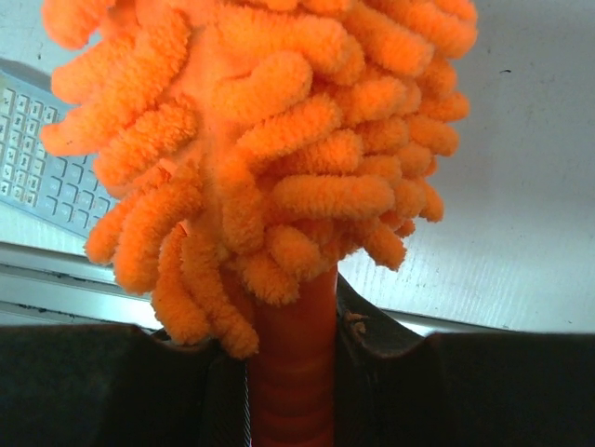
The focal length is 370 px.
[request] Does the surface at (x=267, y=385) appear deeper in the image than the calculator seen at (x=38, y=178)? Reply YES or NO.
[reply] NO
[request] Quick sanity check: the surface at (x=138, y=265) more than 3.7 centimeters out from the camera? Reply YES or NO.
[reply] YES
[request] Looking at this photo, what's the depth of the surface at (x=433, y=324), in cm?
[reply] Around 23.8 centimeters.
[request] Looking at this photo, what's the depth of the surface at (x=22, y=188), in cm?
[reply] About 23.0 centimeters from the camera.
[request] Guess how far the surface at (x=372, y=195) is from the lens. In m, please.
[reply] Its depth is about 0.069 meters.
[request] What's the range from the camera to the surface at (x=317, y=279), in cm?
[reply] The depth is 7.8 centimeters.
